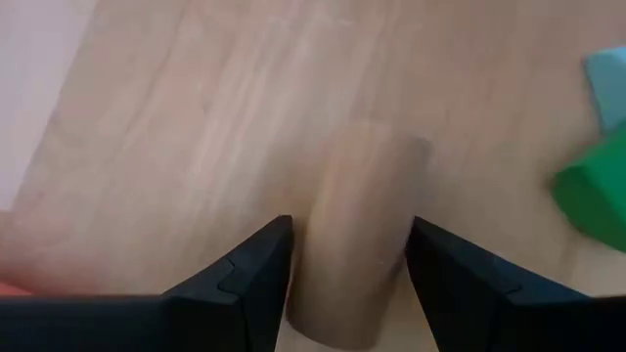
Q: Tell me the sideways distance I'd have to cover to line up with the tan cylinder located at (362, 176).
A: 3 millimeters to the right
